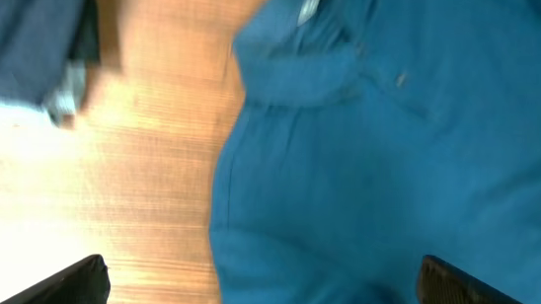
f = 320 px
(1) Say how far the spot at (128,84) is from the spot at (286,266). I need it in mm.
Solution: 241
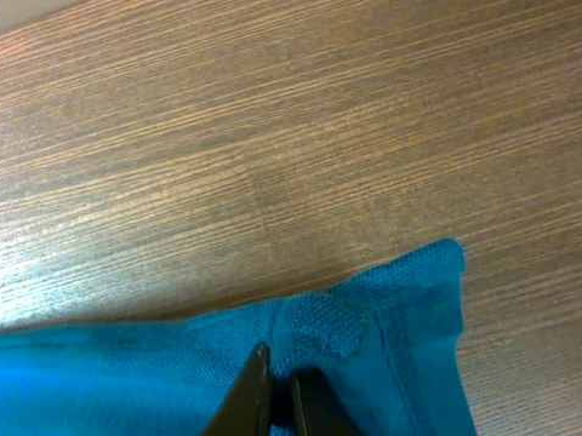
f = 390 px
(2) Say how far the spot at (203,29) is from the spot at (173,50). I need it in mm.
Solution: 23
